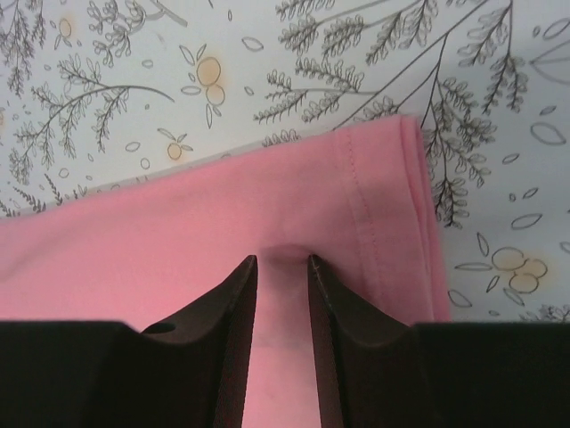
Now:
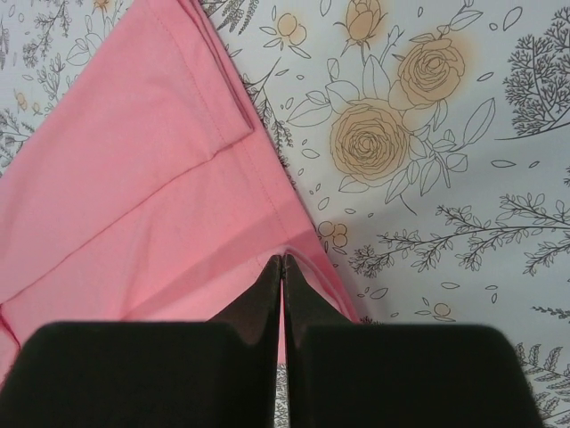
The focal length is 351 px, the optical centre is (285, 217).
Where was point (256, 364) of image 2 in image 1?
on the gripper
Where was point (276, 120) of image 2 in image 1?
[509, 55]
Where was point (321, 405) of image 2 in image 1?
on the gripper
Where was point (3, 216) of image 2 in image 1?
out of view
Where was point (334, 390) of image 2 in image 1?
on the gripper
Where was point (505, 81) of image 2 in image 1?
out of view
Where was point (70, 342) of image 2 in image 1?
on the gripper
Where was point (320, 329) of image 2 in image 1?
on the gripper
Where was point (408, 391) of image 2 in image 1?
on the gripper
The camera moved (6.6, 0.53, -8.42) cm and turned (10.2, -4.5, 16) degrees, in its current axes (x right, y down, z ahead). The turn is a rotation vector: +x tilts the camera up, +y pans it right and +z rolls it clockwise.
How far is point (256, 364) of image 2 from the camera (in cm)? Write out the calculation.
In image 1: it moves with the camera, so can't triangulate
Depth by eye ≈ 4.9 cm
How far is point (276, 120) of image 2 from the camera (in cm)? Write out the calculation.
In image 1: (509, 55)
Lens distortion: small
Corrected for the turn = (509, 55) rotated by (-10.2, 4.5, -16) degrees = (485, 63)
Disparity in x = 485 - 276 = 209 px
Pixels from centre = 485 - 285 = 200 px
Depth = (focal length * move right - pixels from centre * move ahead) / disparity = (351 * 6.6 - 200 * (-8.42)) / 209 = (2316.6 - (-1684)) / 209 = 4000.6 / 209 = 19.1 cm
